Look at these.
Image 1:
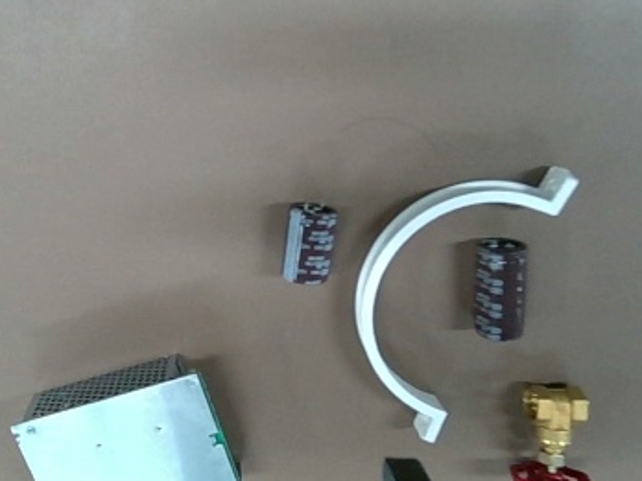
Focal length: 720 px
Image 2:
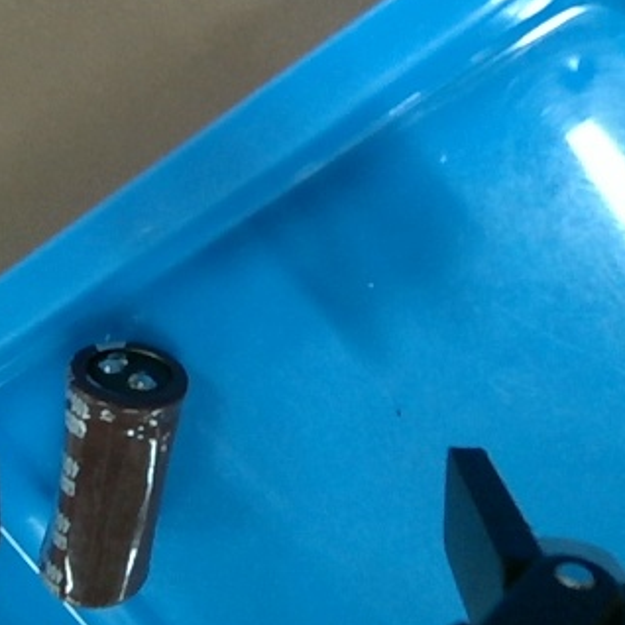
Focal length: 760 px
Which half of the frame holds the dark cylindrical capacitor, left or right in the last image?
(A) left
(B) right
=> (A)
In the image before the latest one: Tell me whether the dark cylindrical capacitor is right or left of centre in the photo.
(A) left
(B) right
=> (B)
